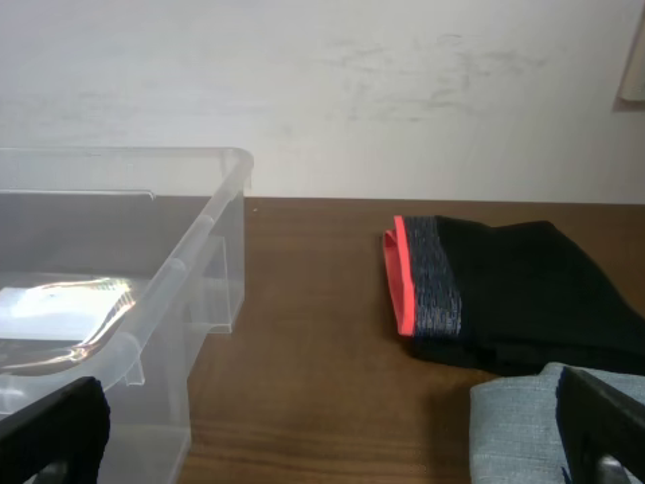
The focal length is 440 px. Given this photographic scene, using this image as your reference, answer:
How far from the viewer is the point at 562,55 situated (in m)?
0.53

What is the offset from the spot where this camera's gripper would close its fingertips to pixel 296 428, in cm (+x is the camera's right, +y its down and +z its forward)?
(-1.6, 9.1, 19.9)

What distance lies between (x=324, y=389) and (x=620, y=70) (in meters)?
0.53

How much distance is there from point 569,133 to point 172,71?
1.720ft

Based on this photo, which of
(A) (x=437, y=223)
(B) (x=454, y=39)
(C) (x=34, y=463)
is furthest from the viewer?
(B) (x=454, y=39)

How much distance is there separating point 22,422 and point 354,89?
1.797 feet

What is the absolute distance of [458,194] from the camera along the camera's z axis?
620 mm

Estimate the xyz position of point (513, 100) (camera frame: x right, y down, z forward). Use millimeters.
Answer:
(243, -180, 556)

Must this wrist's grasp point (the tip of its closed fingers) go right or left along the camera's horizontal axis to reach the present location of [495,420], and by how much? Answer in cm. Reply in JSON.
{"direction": "right", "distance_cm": 9.7}

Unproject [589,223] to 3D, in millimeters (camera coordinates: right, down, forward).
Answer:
(341, -23, 560)

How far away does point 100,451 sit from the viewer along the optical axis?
8.7 centimetres

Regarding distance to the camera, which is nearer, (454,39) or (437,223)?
(437,223)

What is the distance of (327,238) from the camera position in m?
0.53

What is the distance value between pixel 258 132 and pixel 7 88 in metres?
0.35

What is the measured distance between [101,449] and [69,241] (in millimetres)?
399

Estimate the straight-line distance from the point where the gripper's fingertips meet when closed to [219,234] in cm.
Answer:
21.1

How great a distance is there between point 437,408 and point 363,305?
0.13 m

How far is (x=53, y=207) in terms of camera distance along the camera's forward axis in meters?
0.41

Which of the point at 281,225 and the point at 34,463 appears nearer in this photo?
the point at 34,463

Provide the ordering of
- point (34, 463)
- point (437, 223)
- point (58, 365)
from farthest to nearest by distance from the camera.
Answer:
point (437, 223), point (58, 365), point (34, 463)

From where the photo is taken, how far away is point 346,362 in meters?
0.35

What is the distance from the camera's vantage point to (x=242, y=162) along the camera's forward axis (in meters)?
0.35

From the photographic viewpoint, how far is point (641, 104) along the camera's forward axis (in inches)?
21.64

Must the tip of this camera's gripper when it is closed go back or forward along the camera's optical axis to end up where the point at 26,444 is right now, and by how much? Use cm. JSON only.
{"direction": "back", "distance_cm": 2.7}

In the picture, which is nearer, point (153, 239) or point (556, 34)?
point (153, 239)

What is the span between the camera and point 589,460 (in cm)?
8.2

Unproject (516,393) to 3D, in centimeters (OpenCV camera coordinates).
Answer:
(10.8, 8.4, 24.3)
